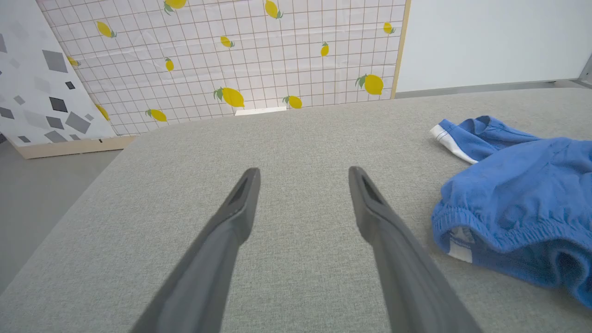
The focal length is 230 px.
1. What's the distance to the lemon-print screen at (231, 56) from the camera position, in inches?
Approximately 33.0in.
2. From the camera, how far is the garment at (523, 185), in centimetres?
That's 18.7cm.
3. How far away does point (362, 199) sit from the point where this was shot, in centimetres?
Approximately 8.8cm.
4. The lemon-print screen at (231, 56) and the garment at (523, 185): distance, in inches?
About 34.7in, straight-line.
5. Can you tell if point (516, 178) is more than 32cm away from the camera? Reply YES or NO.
NO
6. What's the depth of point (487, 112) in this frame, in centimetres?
Its depth is about 37.9cm.
